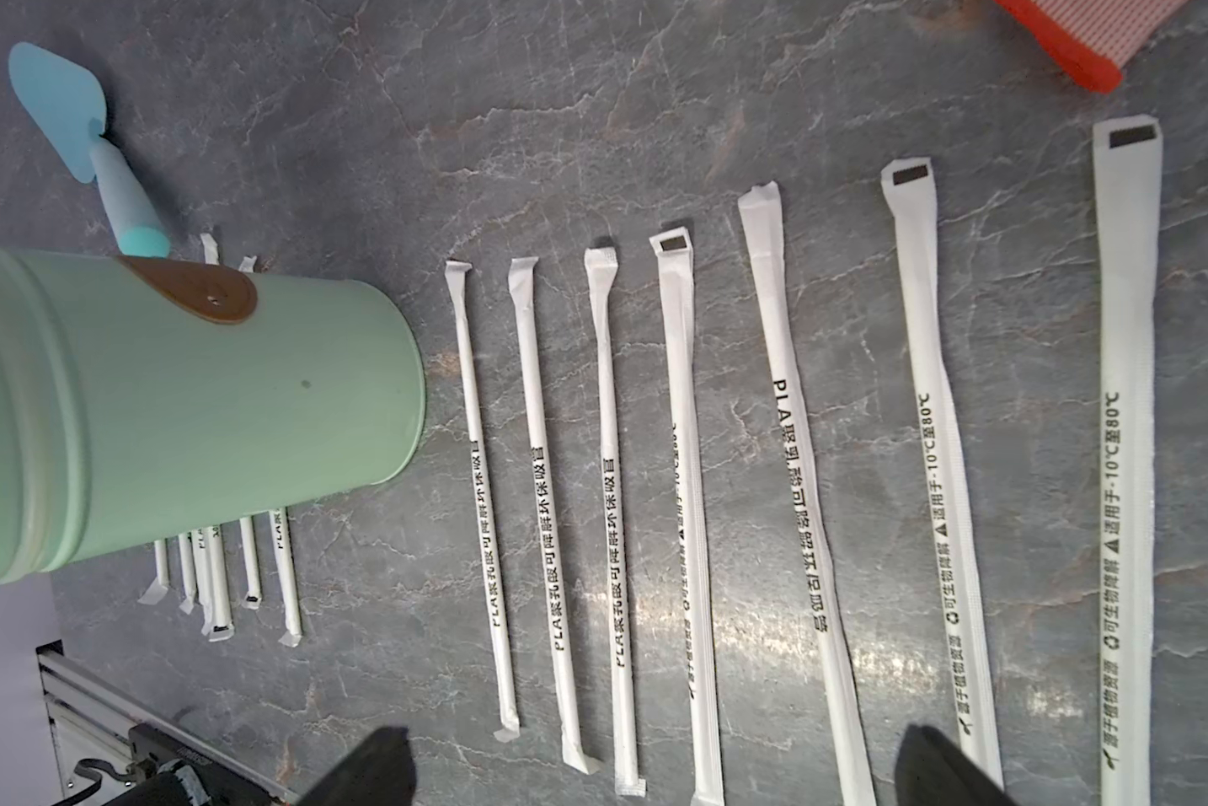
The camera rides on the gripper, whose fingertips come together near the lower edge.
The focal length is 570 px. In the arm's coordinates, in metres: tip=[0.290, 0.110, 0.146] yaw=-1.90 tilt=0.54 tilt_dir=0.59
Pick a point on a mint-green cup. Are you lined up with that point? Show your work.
Mint-green cup: pixel (91, 422)
Spot straight below the gripper: (801, 541)
Offset right in the image ≈ -0.197 m
Offset up in the image ≈ 0.042 m
Image right, in the arm's axes = (cos(yaw), sin(yaw)) = (cos(-1.90), sin(-1.90)) = (-0.323, -0.946)
Image up, in the arm's axes = (-sin(yaw), cos(yaw)) = (0.946, -0.323)
Move = offset right × image right + offset up × image up = -0.197 × (-0.323, -0.946) + 0.042 × (0.946, -0.323) = (0.103, 0.173) m
New position = tip + move = (0.290, 0.110) + (0.103, 0.173) = (0.393, 0.283) m
Distance to move = √(0.103² + 0.173²) = 0.201 m
Lined up (within 0.02 m)? 0.201 ≥ 0.02, so no
